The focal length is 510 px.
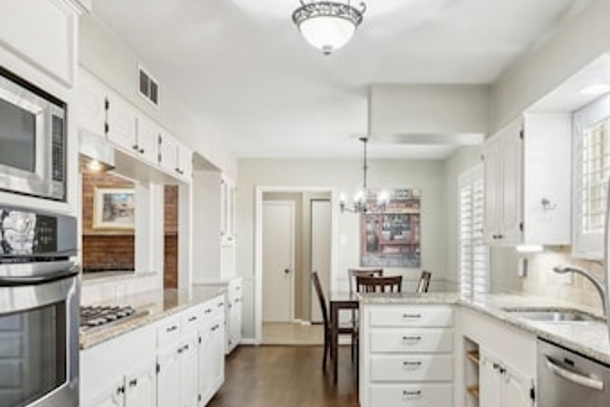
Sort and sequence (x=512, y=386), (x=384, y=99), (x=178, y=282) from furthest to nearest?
1. (x=178, y=282)
2. (x=384, y=99)
3. (x=512, y=386)

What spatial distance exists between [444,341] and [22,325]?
108 inches

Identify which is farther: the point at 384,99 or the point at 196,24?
the point at 384,99

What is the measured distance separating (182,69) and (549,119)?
2493mm

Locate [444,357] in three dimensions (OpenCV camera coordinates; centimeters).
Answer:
(99, 110, 347)

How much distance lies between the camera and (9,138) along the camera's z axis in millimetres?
1566

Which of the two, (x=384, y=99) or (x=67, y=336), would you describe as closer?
(x=67, y=336)

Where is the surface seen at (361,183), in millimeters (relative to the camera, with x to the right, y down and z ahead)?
(813, -258, 7101)

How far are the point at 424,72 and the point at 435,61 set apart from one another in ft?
0.74

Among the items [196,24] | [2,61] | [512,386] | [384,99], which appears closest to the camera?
[2,61]

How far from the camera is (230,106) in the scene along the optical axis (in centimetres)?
463

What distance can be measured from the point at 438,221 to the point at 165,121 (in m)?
4.42

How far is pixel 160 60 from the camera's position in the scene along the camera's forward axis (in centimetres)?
349

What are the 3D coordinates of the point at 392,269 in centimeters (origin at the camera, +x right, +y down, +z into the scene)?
(126, 96, 711)

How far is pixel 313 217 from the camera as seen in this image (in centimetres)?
836

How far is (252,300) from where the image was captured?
6743 millimetres

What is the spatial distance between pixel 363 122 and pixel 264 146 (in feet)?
5.41

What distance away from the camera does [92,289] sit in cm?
332

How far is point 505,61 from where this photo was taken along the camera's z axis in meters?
3.46

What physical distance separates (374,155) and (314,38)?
450 cm

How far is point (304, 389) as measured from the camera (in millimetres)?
4447

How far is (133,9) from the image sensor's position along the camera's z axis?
9.12 ft

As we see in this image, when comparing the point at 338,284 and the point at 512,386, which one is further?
the point at 338,284
